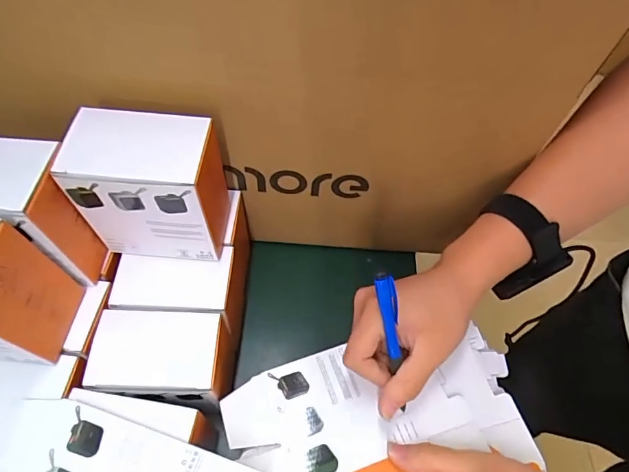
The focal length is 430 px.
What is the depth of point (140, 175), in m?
0.31
